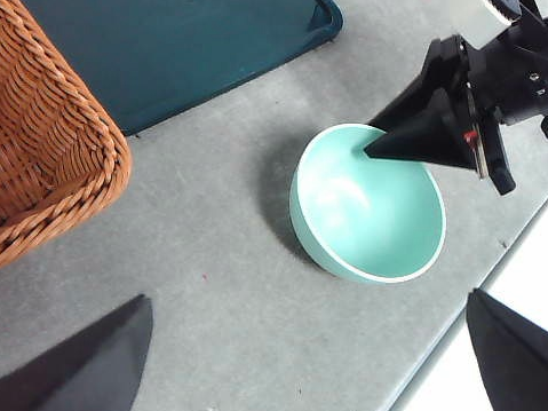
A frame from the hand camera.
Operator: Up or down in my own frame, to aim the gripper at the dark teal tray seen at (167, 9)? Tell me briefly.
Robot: You'd move up.
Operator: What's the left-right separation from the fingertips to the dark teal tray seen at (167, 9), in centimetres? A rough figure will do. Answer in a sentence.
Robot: The side-to-side move that centers the gripper on the dark teal tray seen at (167, 9) is 12 cm to the left.
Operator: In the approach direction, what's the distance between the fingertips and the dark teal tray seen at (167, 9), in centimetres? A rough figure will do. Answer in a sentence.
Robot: The forward distance from the fingertips along the gripper's axis to the dark teal tray seen at (167, 9) is 34 cm.
